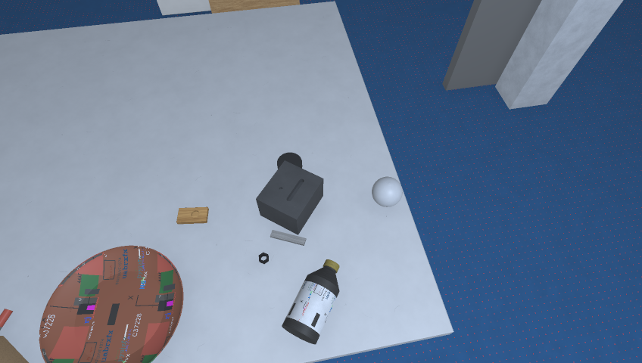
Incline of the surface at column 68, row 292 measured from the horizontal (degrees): 32
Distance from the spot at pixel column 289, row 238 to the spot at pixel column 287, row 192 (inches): 3.9
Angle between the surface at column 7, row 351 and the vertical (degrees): 14
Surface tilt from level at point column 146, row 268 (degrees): 26
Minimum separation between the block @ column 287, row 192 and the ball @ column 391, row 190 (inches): 4.2
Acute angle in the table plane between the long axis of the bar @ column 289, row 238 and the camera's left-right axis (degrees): 15
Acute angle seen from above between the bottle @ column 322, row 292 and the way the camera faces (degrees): 24
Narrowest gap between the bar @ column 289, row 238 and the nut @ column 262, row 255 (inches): 1.5
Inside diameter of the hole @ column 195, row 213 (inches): 0.7
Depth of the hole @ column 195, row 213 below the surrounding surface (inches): 0.2
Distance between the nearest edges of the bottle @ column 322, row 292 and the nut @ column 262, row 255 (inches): 3.6
